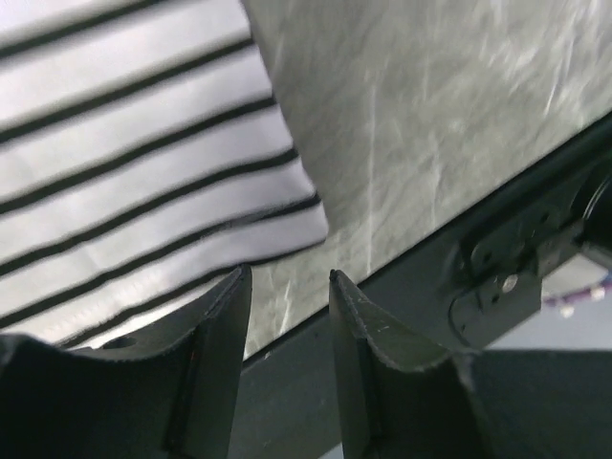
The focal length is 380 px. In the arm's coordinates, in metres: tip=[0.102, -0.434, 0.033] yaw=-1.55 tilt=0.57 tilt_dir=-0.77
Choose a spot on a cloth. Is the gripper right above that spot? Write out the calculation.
Cloth: pixel (154, 176)
Where the gripper would land: (274, 253)
Offset right in the picture ≈ -0.042 m
Offset up in the picture ≈ 0.042 m
Picture right, in the arm's axes = (cos(yaw), sin(yaw)) = (cos(-1.55), sin(-1.55)) = (0.021, -1.000)
Picture up, in the arm's axes = (-sin(yaw), cos(yaw)) = (1.000, 0.021)
Move = offset right × picture right + offset up × picture up = -0.042 × (0.021, -1.000) + 0.042 × (1.000, 0.021) = (0.041, 0.043) m
Goal = tip + move = (0.102, -0.434) + (0.041, 0.043) = (0.143, -0.391) m
Distance to move = √(0.041² + 0.043²) = 0.059 m
Lined up (within 0.02 m)? 0.059 ≥ 0.02, so no
